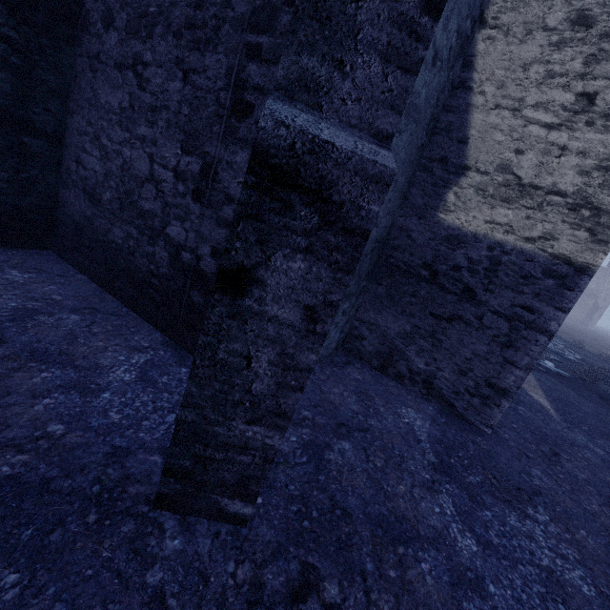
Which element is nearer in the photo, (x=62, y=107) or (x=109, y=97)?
(x=109, y=97)

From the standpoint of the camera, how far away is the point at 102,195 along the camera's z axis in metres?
4.13

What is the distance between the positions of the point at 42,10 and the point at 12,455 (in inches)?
201

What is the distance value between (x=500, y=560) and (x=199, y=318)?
11.5ft

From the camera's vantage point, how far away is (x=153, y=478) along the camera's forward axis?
6.82ft

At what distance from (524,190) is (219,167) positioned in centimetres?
377

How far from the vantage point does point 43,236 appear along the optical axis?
4.77 metres

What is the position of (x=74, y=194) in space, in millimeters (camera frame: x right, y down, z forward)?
(-3358, -1606, 4449)

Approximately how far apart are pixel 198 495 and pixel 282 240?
1.64 meters

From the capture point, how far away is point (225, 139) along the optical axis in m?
3.07

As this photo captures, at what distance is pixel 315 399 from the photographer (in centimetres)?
365

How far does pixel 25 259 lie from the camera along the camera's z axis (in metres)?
4.35

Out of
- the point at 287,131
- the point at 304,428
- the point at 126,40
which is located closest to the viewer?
the point at 287,131

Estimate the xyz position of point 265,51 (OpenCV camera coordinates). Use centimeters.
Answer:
(-36, -229, 276)

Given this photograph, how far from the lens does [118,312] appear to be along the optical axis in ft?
12.9

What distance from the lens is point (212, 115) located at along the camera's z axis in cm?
312

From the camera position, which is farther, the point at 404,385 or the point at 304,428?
the point at 404,385

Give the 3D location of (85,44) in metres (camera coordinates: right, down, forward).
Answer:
(-2.88, -3.42, 4.00)

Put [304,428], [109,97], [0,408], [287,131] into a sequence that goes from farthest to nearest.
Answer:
[109,97] → [304,428] → [0,408] → [287,131]

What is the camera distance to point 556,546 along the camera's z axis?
2.82 meters

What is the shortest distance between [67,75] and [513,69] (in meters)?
5.90

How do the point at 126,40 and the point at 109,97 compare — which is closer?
the point at 126,40

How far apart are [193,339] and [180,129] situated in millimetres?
2344
